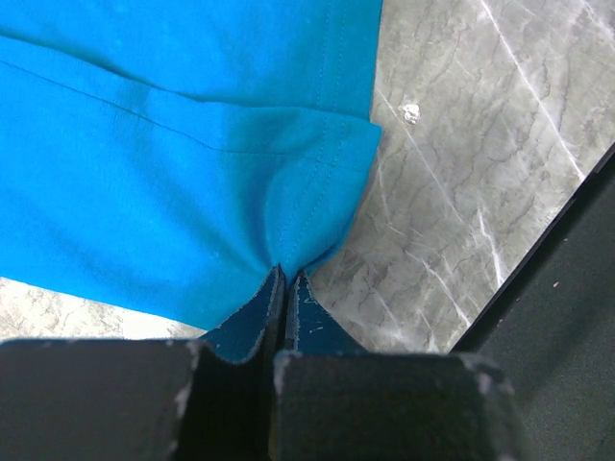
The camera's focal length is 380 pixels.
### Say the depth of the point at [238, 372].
The point at [238, 372] sits about 1.7 in away.

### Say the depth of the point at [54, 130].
The point at [54, 130] sits about 6.0 in away.

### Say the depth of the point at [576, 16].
The point at [576, 16] sits about 5.8 in away.

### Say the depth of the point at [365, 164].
The point at [365, 164] sits about 5.9 in away.

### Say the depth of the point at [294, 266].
The point at [294, 266] sits about 5.8 in away.

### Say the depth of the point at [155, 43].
The point at [155, 43] sits about 5.9 in away.

